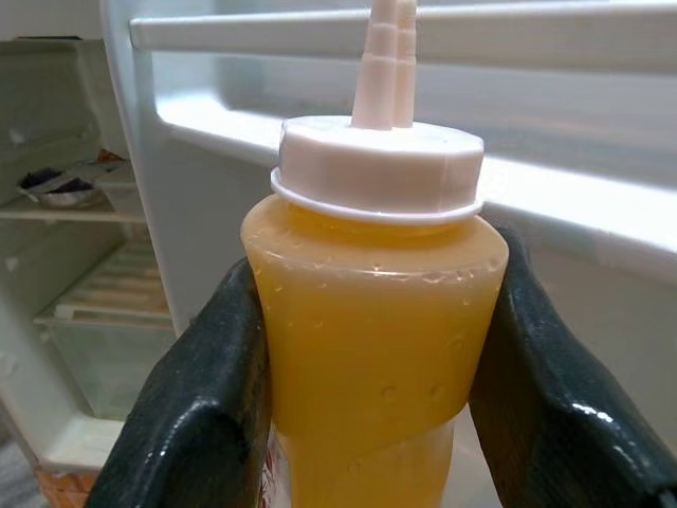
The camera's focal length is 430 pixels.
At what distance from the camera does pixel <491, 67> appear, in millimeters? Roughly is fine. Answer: roughly 111 mm
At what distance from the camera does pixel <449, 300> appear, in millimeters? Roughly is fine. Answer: roughly 61 mm
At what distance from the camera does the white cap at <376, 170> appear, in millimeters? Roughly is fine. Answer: roughly 58 mm
